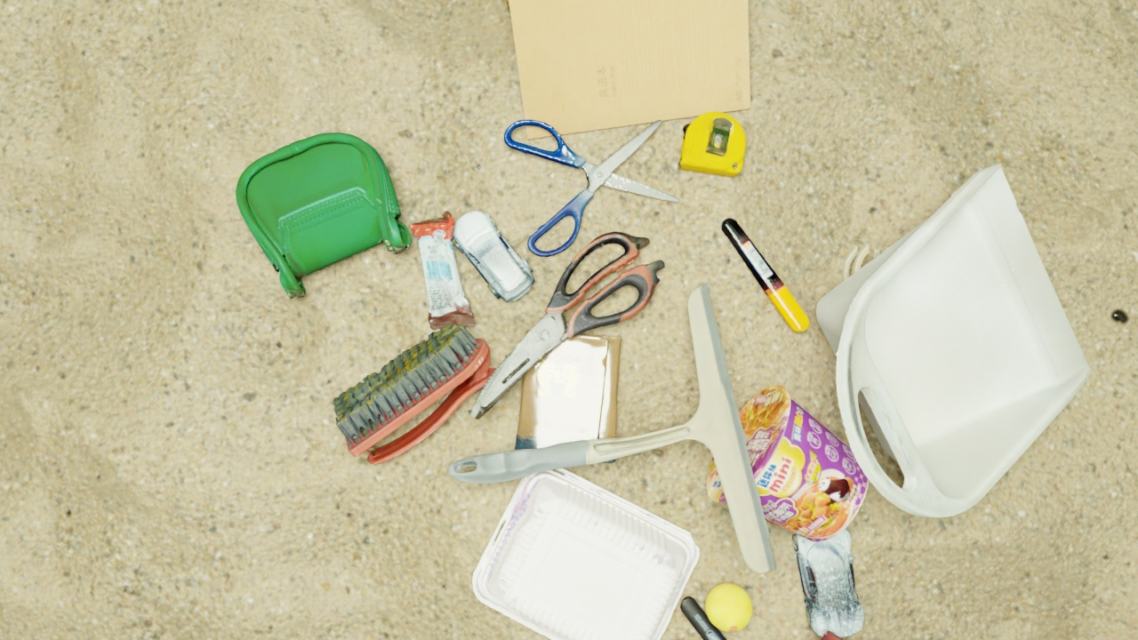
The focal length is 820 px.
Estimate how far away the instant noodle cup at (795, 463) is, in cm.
68.8
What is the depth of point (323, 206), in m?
0.681
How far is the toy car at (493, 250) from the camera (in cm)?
73.3
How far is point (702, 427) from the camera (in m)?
0.663
